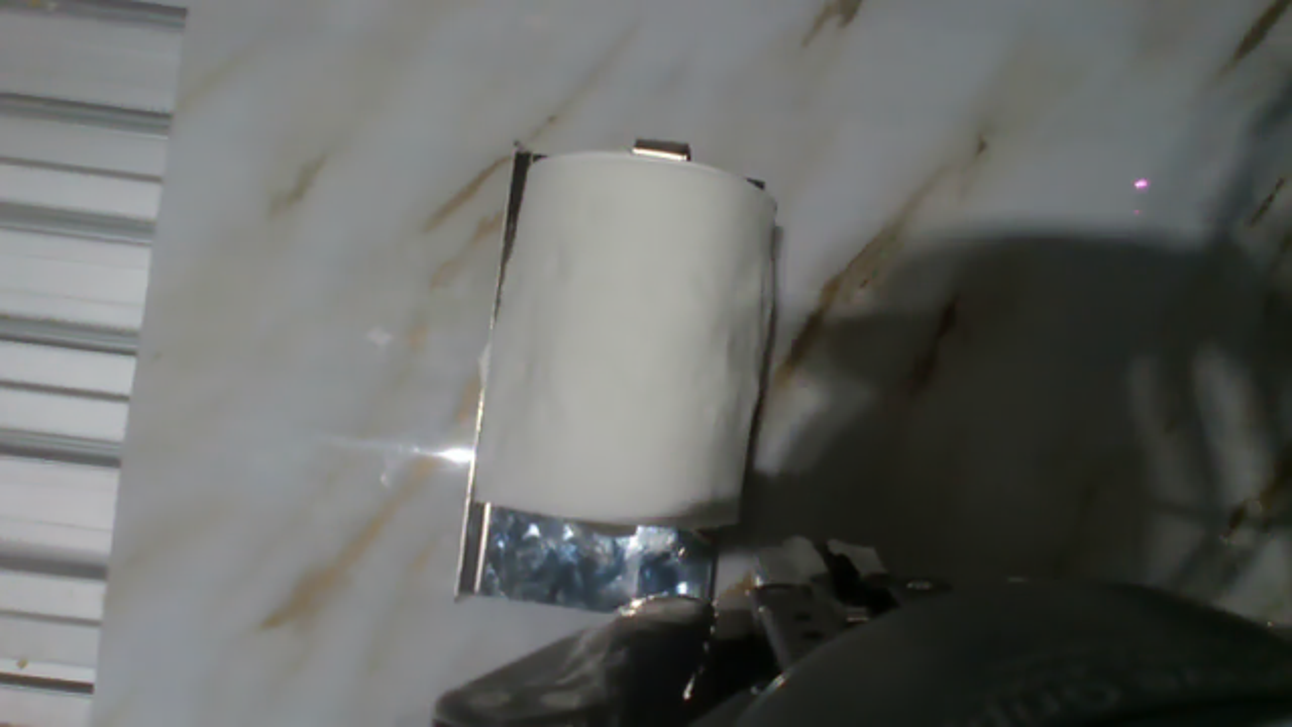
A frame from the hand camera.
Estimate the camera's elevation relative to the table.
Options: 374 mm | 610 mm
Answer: 374 mm
